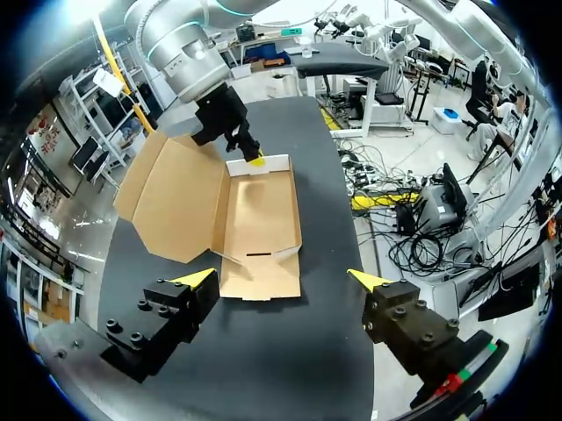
Am I right that the point at (393, 169) is closer to the camera than the point at (228, 345), or not?
Options: No | Yes
No
Depth to the point at (176, 250), please.
Options: 0.25 m | 0.51 m
0.25 m
Guess how far the point at (154, 80) is from the lens.
Options: 2.52 m | 1.24 m | 10.54 m | 5.16 m
2.52 m
Estimate depth: the point at (163, 115).
Options: 5.20 m | 2.99 m | 1.71 m | 9.06 m
2.99 m
The point at (329, 96): less than 3 m from camera?
Options: Yes | No
Yes
how far away is the point at (356, 241) from the camera in this shot
Options: 0.31 m | 0.65 m
0.31 m
